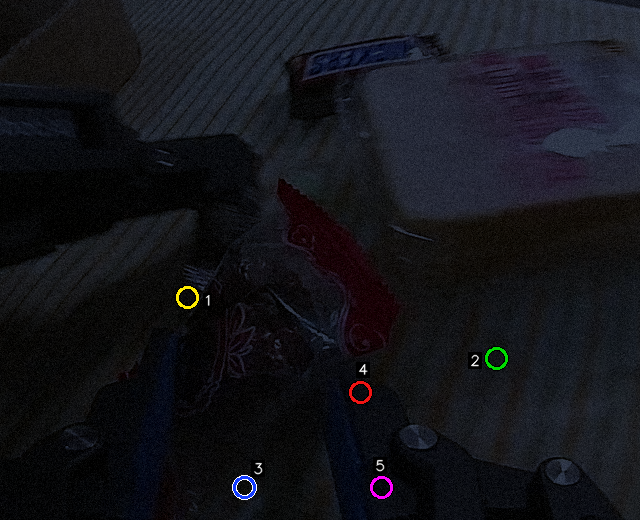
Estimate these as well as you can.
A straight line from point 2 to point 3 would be 72mm long.
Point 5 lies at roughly 76mm from the camera.
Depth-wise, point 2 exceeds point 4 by 27mm.
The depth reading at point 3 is 114mm.
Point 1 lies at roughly 154mm from the camera.
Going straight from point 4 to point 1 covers 76mm.
